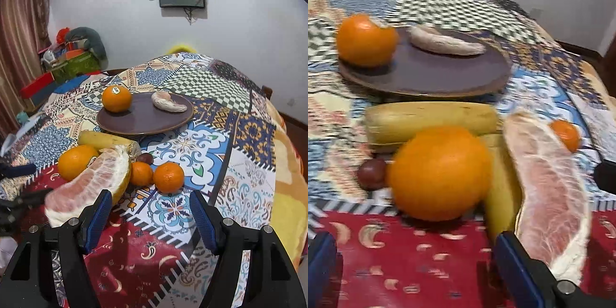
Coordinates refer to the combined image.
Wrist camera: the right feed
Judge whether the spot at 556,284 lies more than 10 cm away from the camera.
no
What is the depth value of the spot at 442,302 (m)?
0.119 m
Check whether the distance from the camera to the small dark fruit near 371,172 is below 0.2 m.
yes
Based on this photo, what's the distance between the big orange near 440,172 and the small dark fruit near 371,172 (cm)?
5.3 cm
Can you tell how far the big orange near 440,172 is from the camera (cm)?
13.5 cm
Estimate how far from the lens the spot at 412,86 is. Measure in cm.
23.6 cm
